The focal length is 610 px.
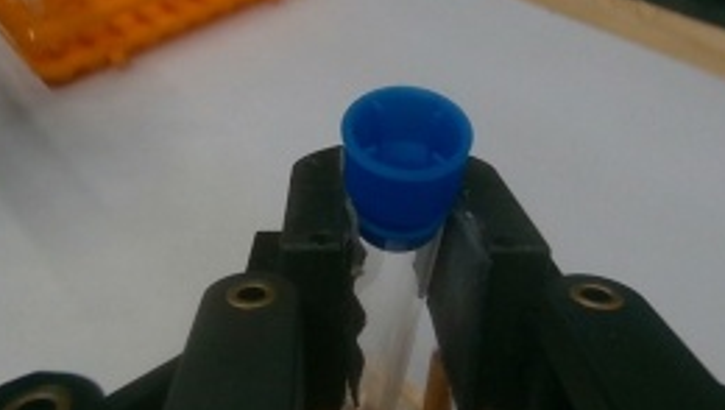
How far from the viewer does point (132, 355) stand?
26.4cm

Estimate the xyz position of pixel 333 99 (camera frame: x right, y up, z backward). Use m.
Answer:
(-0.020, 0.069, -0.391)

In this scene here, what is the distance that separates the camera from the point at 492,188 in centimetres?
9.0

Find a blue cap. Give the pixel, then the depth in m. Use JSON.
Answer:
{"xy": [405, 152], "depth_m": 0.082}

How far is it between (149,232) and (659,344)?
287 millimetres

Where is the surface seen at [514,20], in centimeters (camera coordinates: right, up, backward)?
(11.3, 13.8, -45.2)

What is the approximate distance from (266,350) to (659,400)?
0.120ft

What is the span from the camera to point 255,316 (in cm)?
6.6

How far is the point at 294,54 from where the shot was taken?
0.428 metres

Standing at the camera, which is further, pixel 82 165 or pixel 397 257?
pixel 82 165

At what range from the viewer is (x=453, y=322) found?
3.39 inches

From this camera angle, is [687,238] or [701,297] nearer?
[701,297]

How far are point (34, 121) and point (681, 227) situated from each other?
0.383 meters

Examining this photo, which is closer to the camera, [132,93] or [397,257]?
[397,257]

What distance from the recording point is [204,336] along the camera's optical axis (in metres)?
0.063

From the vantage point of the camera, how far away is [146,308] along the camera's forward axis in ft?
0.922

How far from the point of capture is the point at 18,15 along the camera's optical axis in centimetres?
38.2

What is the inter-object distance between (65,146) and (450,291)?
34.0cm
